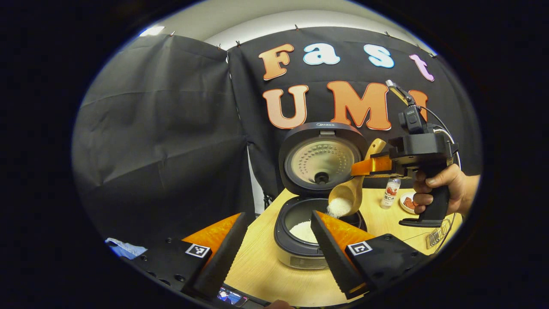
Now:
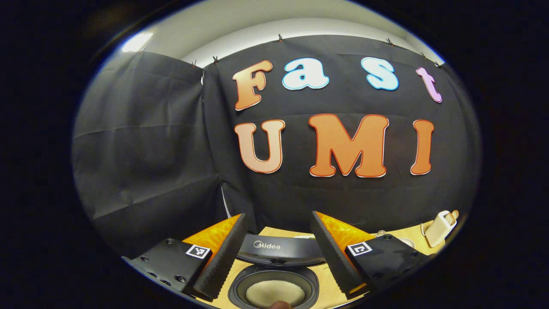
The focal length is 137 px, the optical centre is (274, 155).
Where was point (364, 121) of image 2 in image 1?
[369, 87]
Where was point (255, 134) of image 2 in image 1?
[282, 97]
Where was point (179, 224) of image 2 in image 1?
[209, 180]
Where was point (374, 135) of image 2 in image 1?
[378, 97]
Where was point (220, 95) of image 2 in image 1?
[246, 70]
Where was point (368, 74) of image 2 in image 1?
[369, 56]
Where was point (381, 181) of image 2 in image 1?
[388, 134]
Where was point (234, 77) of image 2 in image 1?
[260, 56]
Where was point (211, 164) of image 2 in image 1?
[239, 127]
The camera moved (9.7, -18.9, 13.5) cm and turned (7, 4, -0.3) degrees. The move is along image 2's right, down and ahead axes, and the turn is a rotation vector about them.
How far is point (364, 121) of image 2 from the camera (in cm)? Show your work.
Same point in image 1: (369, 87)
Lens distortion: too large to triangulate
Depth by eye ≈ 47.3 cm
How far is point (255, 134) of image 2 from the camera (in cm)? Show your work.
Same point in image 1: (282, 97)
Lens distortion: too large to triangulate
Depth by eye ≈ 72.5 cm
